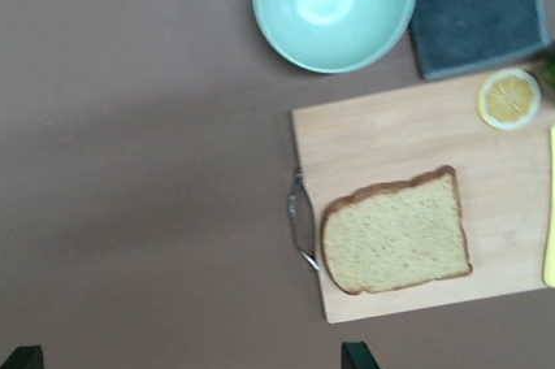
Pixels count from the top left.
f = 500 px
### Would the lemon slice at pixel (508, 94) mostly fit inside a crop of the image's right half?
yes

### Which way, right or left in the image, would the lemon slice at pixel (508, 94) be shoved if the plain brown-crusted slice at pixel (390, 237) were pushed straight into it?
right

### Suppose a sheet of paper hides the photo's right half. Would most of the plain brown-crusted slice at pixel (390, 237) be hidden?
yes

### If this photo were flipped upside down, would the lemon slice at pixel (508, 94) appear above the plain brown-crusted slice at pixel (390, 237)?
no

